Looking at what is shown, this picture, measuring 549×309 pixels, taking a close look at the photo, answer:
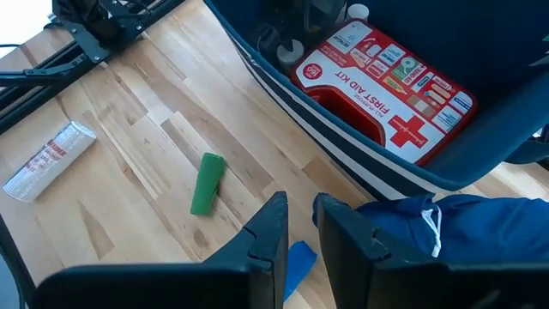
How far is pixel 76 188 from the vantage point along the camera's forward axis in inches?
19.85

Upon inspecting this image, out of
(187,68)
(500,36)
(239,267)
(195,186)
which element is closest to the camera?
(239,267)

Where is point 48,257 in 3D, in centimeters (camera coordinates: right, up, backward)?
(-39.2, -17.3, -46.7)

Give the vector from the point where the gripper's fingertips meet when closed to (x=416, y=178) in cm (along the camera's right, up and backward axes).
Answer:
(9.4, 0.1, -10.3)

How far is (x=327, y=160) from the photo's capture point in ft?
1.553

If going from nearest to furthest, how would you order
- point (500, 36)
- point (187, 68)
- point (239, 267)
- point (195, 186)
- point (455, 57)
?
point (239, 267)
point (500, 36)
point (455, 57)
point (195, 186)
point (187, 68)

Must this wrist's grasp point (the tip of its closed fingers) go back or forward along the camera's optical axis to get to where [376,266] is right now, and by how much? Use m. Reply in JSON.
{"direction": "back", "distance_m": 0.051}

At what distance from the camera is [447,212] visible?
36.1 cm

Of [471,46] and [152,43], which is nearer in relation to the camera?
[471,46]

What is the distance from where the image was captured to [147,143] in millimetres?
519

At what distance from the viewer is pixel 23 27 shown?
2.141 ft

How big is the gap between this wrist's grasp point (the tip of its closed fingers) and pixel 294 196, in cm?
35.4

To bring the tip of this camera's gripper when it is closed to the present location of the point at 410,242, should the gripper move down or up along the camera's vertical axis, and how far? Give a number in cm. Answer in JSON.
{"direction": "down", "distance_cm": 9.2}

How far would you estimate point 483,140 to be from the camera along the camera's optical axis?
0.820ft

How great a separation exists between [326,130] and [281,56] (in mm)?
241

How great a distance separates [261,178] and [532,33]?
40.0 centimetres

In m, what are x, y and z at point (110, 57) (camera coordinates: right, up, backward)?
(-0.365, 0.211, -0.595)

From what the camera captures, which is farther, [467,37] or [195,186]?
[195,186]

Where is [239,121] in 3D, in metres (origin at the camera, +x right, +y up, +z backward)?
(-0.073, 0.062, -0.515)

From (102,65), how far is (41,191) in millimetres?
278

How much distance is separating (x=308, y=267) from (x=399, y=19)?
409mm

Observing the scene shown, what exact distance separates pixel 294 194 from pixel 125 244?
0.294 m

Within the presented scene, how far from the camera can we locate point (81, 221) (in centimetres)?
48.2

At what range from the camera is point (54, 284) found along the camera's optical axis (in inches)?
1.40

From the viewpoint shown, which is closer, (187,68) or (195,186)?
(195,186)

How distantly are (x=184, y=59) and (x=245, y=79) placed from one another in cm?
14.2

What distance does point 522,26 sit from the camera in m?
0.322
